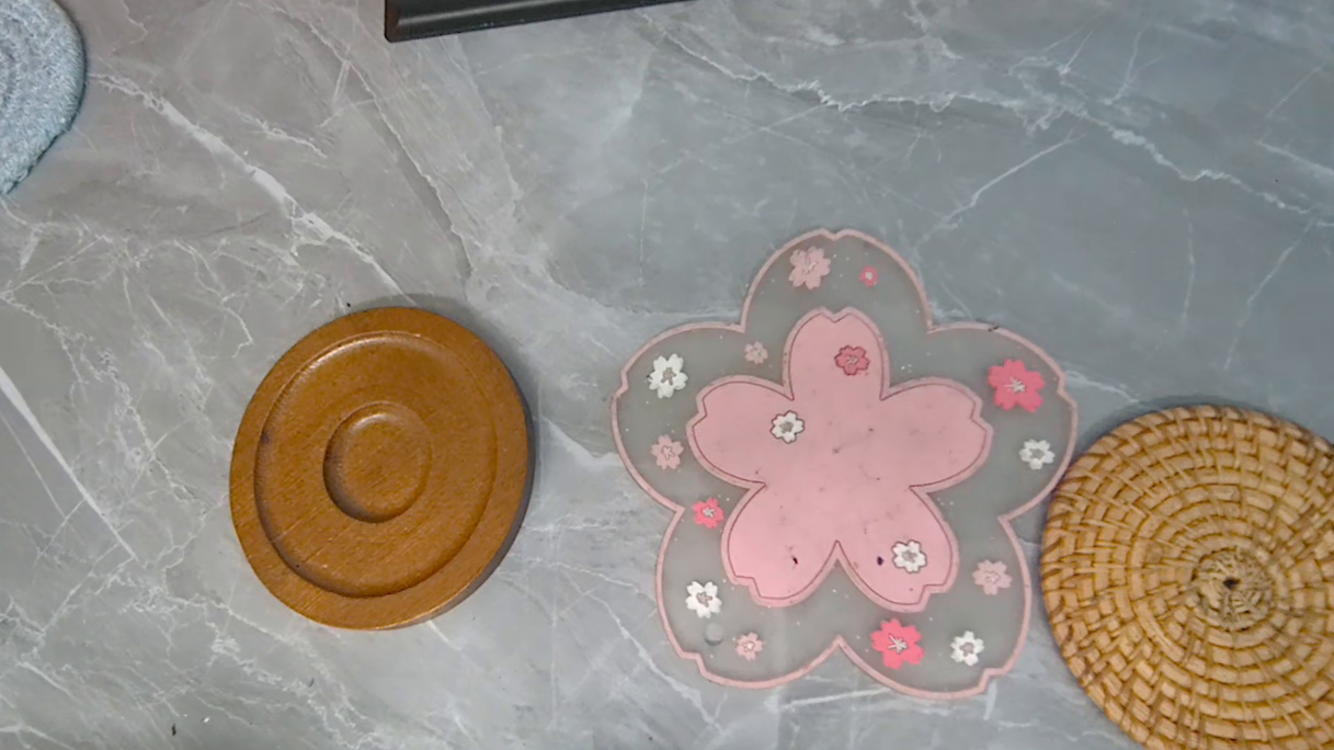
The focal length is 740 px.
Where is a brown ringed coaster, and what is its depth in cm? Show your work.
Position in the image: (377, 472)
Opposite edges: (380, 308), (380, 628)
Apparent size = 628 − 308 = 320 px
Physical size ≈ 10.8 cm
Depth = focal length × physical size ÷ apparent size = 740 × 10.8 ÷ 320 = 25.0 cm
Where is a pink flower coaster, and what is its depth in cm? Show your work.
Position in the image: (845, 440)
Opposite edges: (618, 448), (1060, 474)
Apparent size = √((1060 − 618)² + (474 − 448)²) = 443 px
Physical size ≈ 14.9 cm
Depth = focal length × physical size ÷ apparent size = 740 × 14.9 ÷ 443 = 24.9 cm
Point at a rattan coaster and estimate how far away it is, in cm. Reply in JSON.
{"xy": [1226, 563], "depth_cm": 23.0}
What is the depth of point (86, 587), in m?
0.28
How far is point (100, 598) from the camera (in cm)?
27.3
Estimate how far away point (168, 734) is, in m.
0.26
